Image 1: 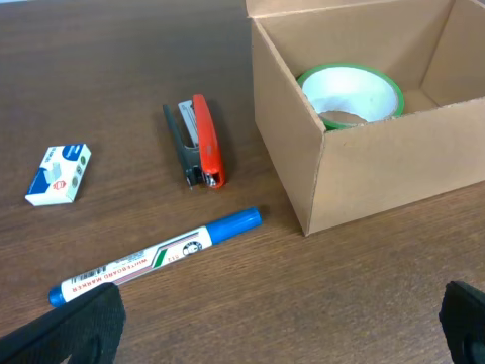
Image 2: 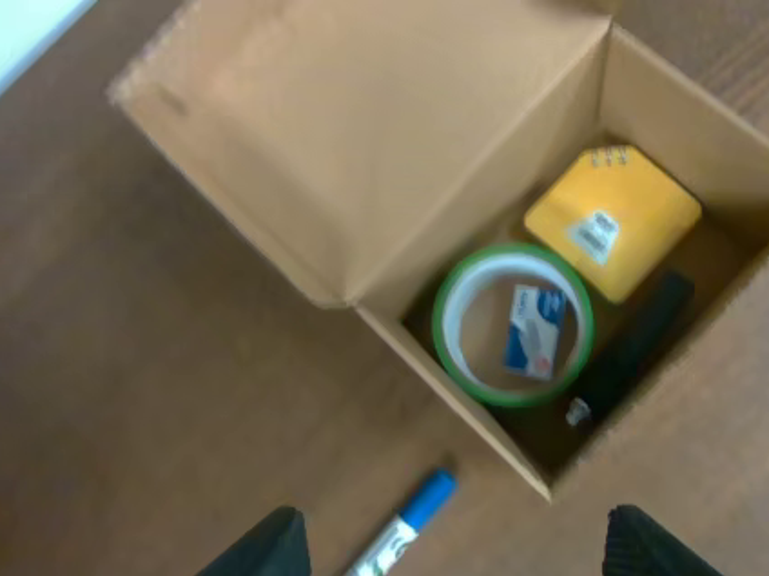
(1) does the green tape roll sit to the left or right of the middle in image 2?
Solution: Right
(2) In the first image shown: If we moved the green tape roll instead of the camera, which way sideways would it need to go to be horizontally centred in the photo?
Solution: Left
